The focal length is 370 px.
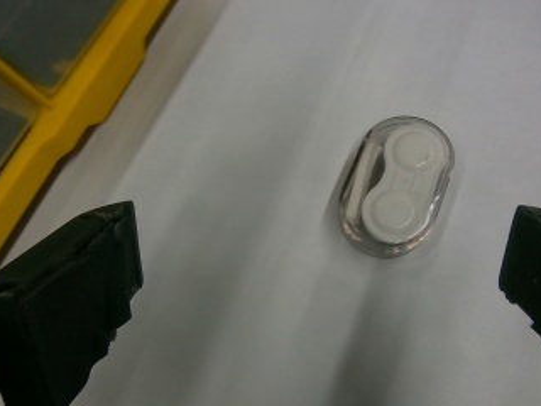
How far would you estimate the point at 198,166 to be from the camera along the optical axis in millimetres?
198

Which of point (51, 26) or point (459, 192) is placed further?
point (51, 26)

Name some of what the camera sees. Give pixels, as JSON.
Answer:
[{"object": "small clear oval case", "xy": [396, 185]}]

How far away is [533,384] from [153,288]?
0.538 feet

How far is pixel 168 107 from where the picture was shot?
216mm

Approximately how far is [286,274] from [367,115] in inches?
3.64

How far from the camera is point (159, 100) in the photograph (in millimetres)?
220

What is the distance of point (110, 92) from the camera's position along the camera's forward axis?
0.217m

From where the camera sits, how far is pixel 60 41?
0.632 feet

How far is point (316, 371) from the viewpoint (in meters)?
0.150

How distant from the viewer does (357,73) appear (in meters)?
0.201

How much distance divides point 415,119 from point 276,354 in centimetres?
12.1

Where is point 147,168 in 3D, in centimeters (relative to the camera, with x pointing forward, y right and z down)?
(20.3, -6.7, -1.9)

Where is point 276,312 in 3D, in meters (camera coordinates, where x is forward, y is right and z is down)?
(0.162, 0.003, 0.048)

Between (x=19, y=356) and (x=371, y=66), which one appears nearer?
(x=19, y=356)

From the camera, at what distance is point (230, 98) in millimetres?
210

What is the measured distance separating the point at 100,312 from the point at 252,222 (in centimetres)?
11.0

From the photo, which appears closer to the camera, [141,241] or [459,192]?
[459,192]
